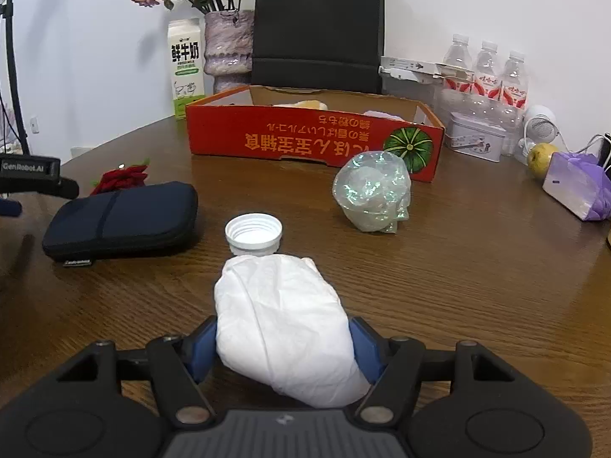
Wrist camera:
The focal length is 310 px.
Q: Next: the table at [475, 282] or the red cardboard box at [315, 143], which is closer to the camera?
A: The table.
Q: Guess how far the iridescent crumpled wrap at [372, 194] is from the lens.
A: 22.4 centimetres.
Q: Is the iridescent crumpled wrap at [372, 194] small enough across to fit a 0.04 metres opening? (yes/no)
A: No.
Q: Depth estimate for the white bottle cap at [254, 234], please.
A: 21.9 centimetres.
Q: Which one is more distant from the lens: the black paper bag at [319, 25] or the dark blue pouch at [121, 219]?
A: The black paper bag.
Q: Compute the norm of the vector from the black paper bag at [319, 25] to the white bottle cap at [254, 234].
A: 48.5 centimetres.
